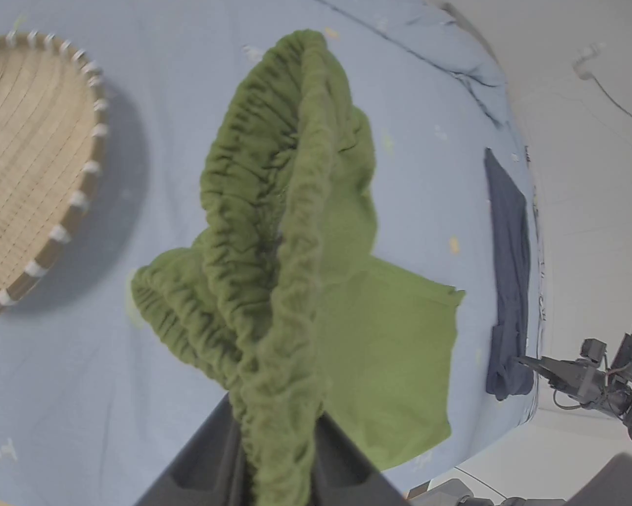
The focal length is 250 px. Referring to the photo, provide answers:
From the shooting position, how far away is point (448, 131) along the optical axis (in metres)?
0.534

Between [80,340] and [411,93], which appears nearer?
[80,340]

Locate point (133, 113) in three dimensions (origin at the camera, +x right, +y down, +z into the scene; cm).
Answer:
(-18.9, -15.5, 20.7)

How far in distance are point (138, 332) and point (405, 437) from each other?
379mm

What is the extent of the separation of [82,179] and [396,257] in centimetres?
37.2

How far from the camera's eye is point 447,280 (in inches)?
17.16

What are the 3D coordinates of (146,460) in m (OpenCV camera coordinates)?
(-0.159, 0.210, 0.168)

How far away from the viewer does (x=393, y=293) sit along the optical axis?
13.17 inches

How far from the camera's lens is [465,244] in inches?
19.23

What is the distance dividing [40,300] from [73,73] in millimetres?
225

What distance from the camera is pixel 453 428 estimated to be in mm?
417

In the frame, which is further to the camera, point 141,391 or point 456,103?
point 456,103

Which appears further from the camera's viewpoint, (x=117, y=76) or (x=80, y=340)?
(x=117, y=76)

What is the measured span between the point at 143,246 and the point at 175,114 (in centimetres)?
15.2

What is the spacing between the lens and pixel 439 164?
1.572 ft

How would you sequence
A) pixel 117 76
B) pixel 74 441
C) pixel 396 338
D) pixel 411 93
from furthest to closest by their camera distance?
pixel 411 93, pixel 396 338, pixel 117 76, pixel 74 441

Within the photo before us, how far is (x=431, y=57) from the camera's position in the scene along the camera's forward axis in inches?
22.01

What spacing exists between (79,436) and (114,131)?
315mm

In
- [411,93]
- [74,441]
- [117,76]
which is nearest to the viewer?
[74,441]

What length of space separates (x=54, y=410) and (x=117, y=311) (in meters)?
0.125

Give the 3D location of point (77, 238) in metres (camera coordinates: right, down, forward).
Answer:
(-0.216, -0.016, 0.169)

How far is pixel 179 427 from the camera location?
0.194 meters

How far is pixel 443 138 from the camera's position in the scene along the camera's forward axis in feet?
1.676
